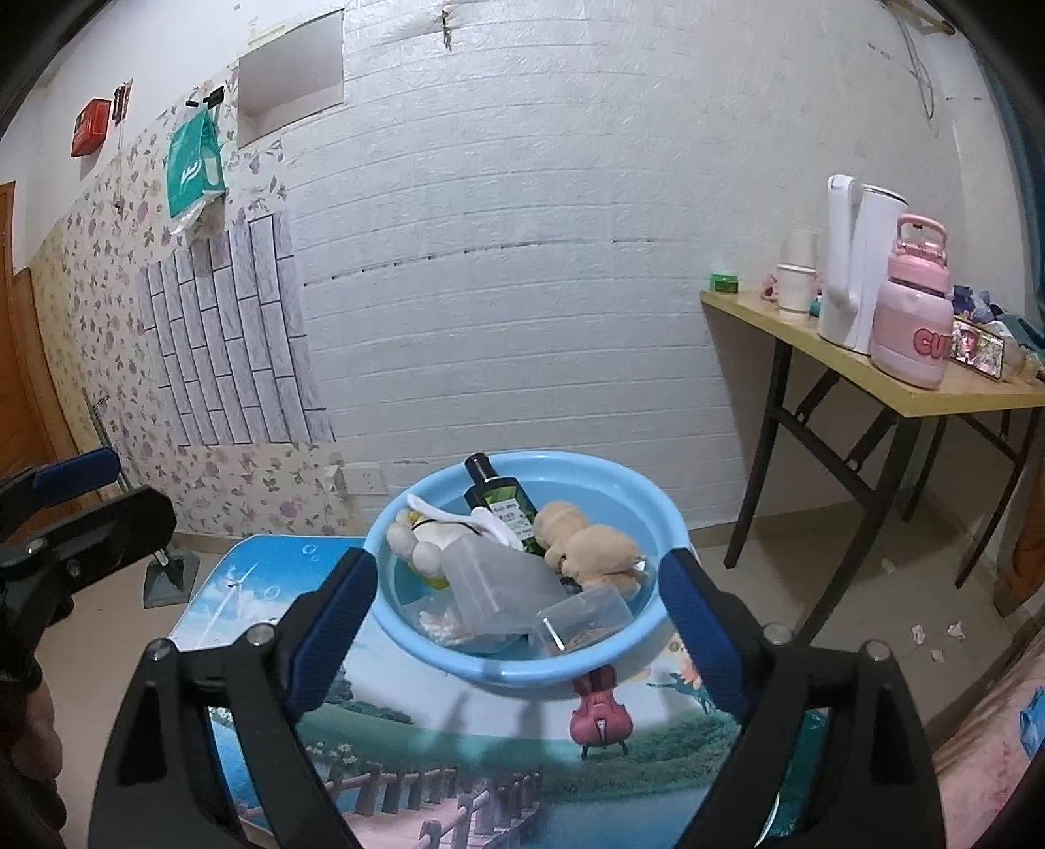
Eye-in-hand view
(1) What's the minimum gripper opening that fits around the tan plush toy, in centimeters? Number only.
Solution: 4.4
(2) Can you tell how far the dark green bottle is from the camera, in centimeters? Number only.
Solution: 36.0
(3) Which lies at a shorter distance from the camera: the white kettle or the tan plush toy?
Solution: tan plush toy
